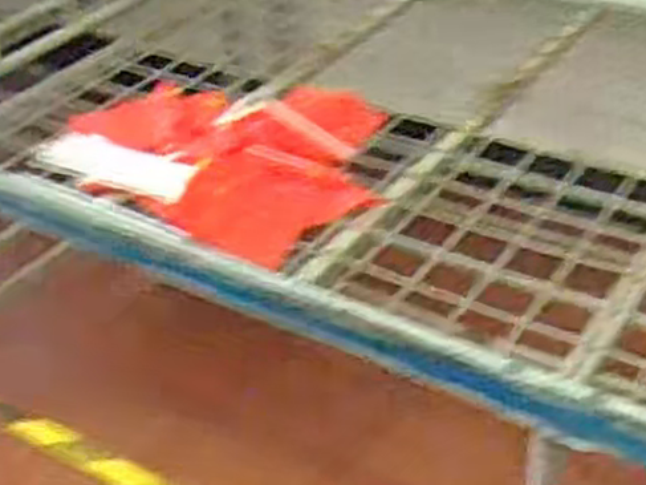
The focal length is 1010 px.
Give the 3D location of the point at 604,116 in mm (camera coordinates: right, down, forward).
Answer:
(395, -177, 1409)

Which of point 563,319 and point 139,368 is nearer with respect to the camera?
point 563,319

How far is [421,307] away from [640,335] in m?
0.228

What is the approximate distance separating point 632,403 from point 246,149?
0.570 metres

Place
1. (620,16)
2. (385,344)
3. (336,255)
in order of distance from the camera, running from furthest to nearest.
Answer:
1. (620,16)
2. (336,255)
3. (385,344)

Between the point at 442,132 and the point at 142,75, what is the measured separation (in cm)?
53.3

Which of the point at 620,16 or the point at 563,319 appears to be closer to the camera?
the point at 563,319

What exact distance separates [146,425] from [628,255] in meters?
0.974

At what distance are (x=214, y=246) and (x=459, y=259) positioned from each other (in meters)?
0.284

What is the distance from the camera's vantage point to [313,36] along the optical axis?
1.723 m

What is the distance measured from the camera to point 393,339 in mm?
1003

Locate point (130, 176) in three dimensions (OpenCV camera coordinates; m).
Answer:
(-0.245, -0.085, 1.299)

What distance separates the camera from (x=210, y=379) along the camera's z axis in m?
1.778

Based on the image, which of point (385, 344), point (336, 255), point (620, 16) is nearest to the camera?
point (385, 344)

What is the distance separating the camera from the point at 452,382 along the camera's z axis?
3.267 ft

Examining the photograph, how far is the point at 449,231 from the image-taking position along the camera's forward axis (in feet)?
3.877

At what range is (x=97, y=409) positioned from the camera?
1.751 meters

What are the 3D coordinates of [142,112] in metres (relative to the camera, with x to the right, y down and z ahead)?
(-0.264, -0.190, 1.488)

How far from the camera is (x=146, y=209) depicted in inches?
47.18

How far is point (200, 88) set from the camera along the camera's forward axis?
153.5cm

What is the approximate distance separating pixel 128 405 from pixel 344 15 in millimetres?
769

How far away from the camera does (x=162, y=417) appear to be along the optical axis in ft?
5.814

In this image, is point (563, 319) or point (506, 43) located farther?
point (506, 43)
